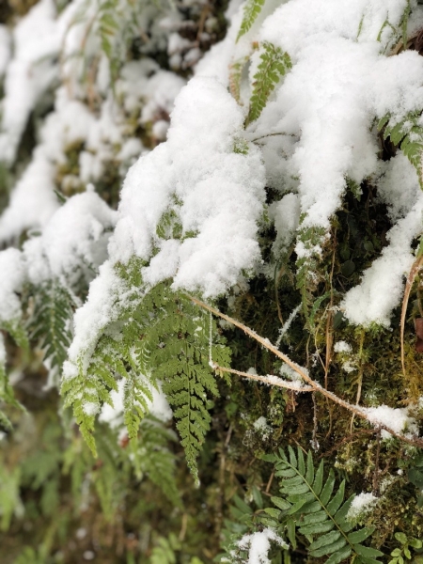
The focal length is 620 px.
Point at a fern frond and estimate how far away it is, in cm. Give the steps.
Position in the image: (148, 363)
Endpoints: (94, 453), (169, 284)
Size in pixels = sqrt((169 - 94)^2 + (453 - 284)^2) = 185 px
True size: about 13.0 cm
Depth = focal length * true size / size in pixels = 620 * 13.0 / 185 = 43.6 cm
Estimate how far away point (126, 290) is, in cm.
45.1
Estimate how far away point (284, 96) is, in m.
0.476
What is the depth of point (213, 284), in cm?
42.5
